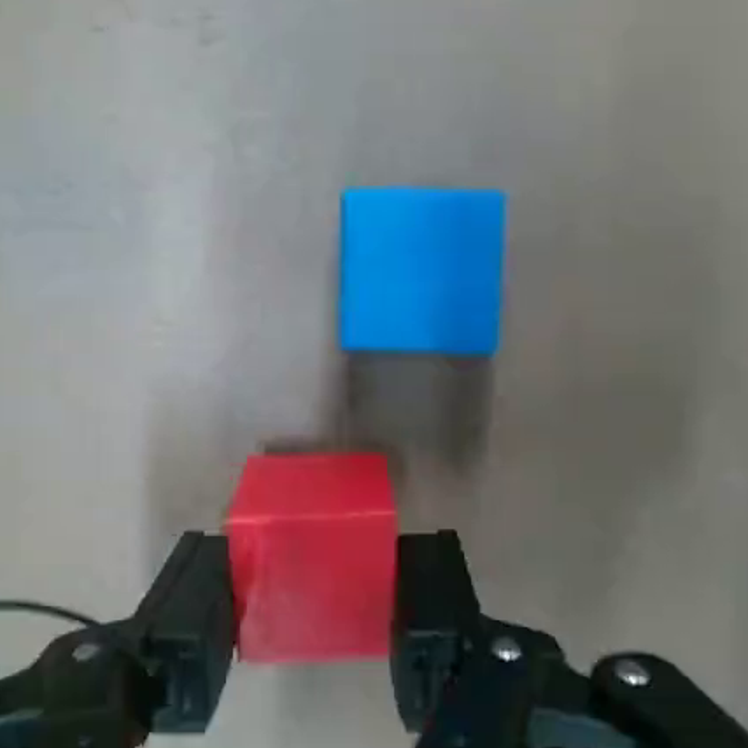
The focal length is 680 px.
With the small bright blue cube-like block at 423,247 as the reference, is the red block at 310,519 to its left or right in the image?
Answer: left
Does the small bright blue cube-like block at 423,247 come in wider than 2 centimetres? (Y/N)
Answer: Y
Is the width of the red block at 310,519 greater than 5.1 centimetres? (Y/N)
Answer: N
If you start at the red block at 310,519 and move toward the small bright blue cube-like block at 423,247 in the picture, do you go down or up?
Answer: up
